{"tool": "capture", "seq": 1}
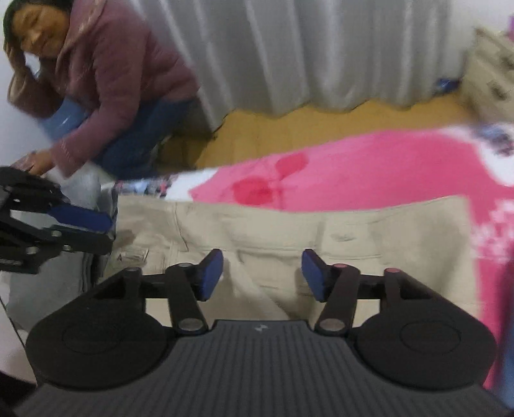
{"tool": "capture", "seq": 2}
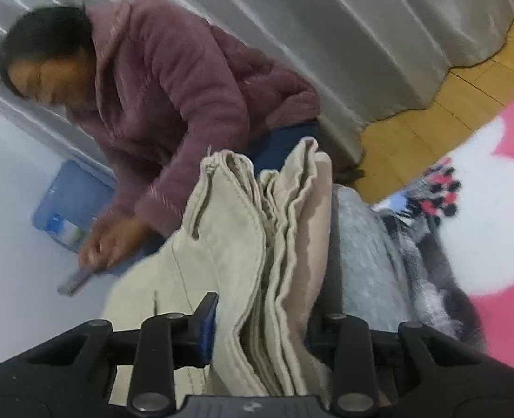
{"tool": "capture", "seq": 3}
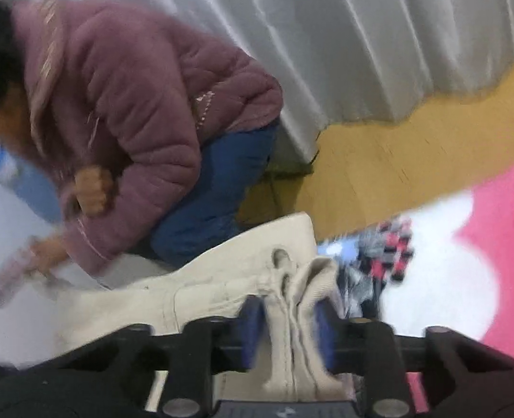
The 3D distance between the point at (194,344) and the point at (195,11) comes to 0.91m.
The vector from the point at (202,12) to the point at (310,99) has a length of 0.45m.
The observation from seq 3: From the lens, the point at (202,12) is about 0.81m away.
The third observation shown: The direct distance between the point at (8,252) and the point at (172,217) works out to 0.67m.
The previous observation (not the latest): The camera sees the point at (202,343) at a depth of 0.09m.
